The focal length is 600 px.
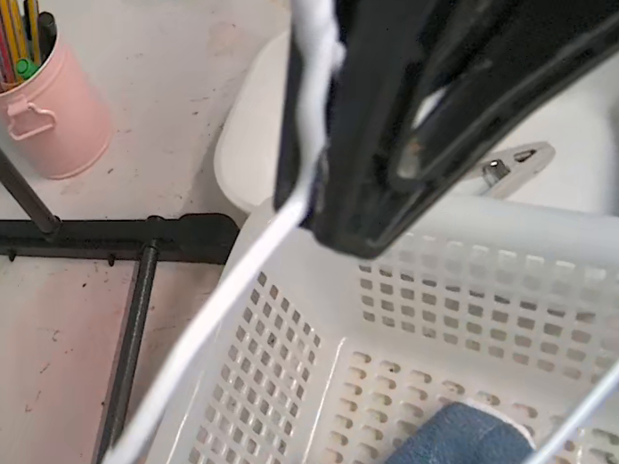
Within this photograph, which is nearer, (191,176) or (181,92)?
(191,176)

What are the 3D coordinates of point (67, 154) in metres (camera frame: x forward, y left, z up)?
(0.486, 0.203, 0.059)

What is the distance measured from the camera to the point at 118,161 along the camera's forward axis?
0.516 metres

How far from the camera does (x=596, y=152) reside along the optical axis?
45.5cm

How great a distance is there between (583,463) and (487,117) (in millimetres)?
312

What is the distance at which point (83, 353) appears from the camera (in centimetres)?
43.4

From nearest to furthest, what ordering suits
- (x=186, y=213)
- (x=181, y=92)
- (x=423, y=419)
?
(x=423, y=419) → (x=186, y=213) → (x=181, y=92)

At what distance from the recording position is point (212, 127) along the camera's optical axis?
51.5 cm

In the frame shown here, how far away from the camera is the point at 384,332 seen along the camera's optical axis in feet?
1.313

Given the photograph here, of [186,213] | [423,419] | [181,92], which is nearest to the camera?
[423,419]

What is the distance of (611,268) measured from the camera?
1.053ft

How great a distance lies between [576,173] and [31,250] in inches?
15.13

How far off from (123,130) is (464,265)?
0.315 m

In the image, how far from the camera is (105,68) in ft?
1.915

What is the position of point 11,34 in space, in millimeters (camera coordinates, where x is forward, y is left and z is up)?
(422, 228, 145)

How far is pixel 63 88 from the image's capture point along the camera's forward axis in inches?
17.62

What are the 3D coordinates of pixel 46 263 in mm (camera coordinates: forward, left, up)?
(476, 216, -30)

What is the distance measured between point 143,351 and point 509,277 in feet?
0.750

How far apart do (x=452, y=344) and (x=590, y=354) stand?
0.059m

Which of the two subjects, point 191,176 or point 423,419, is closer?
point 423,419

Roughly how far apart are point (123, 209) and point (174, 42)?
0.613 ft

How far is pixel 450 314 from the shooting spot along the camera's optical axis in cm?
37.5
